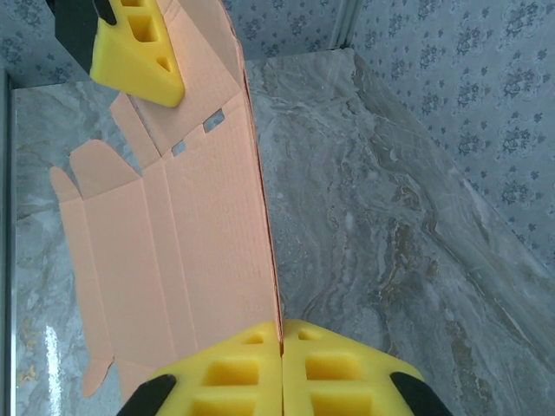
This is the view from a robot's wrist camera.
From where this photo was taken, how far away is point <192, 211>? 15.3cm
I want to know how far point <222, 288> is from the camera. 14.1cm
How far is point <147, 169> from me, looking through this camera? 17.9cm
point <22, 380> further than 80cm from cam nope
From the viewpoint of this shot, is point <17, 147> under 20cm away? nope
